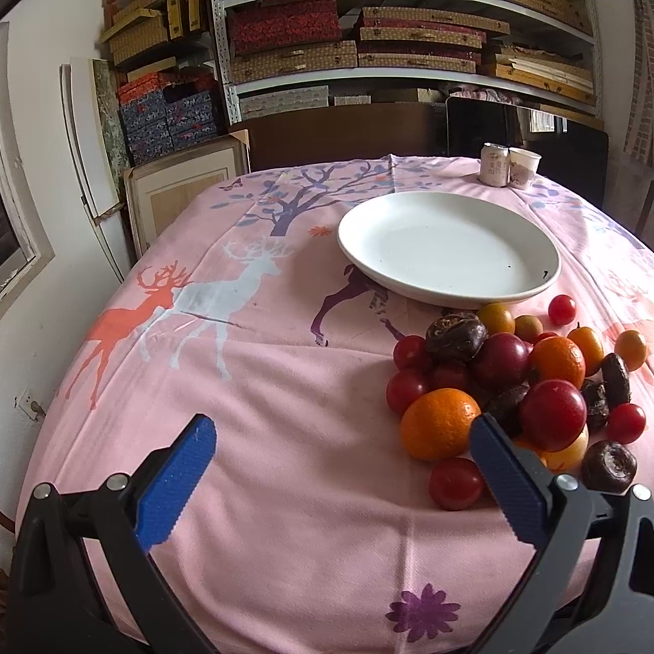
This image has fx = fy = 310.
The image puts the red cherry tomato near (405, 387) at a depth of nineteen centimetres.
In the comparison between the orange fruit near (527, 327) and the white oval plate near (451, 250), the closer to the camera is the orange fruit.
